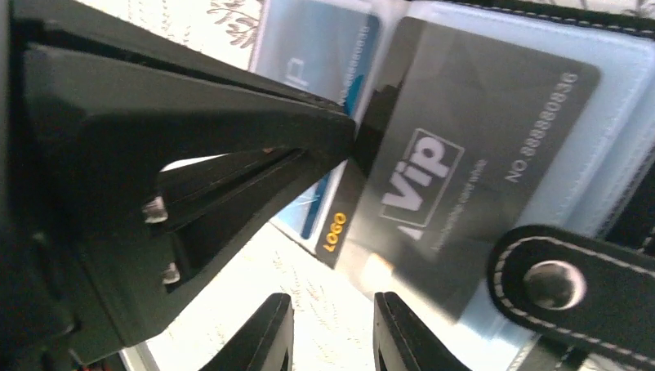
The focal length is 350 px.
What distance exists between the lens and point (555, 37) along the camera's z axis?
0.080 metres

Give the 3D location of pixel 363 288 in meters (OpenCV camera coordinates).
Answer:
(0.012, 0.035, 0.120)

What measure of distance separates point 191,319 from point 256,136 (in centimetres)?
18.7

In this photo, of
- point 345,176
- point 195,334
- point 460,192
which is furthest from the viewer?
point 195,334

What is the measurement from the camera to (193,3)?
0.643 feet

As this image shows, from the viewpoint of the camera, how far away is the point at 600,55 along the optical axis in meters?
0.075

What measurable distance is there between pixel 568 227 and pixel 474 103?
3.8 cm

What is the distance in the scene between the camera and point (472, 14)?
91 mm

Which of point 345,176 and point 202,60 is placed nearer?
point 202,60

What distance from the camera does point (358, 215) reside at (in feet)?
0.386

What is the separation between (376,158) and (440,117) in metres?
0.024

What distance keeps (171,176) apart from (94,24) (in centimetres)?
4.6

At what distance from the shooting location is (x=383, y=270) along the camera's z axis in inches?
4.46

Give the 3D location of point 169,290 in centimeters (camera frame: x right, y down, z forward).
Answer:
(-3.8, 2.5, 8.3)

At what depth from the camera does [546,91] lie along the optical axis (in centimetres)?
8.1

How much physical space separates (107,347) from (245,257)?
103 millimetres

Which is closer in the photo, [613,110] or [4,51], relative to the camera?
[4,51]

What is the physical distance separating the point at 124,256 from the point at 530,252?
0.078 metres

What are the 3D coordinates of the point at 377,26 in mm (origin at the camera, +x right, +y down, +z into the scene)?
(16, -51, 112)

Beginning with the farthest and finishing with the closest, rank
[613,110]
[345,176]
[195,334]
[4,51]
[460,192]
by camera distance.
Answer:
[195,334], [345,176], [460,192], [613,110], [4,51]

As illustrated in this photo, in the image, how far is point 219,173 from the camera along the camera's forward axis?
10.6 cm

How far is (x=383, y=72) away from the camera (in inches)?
4.30
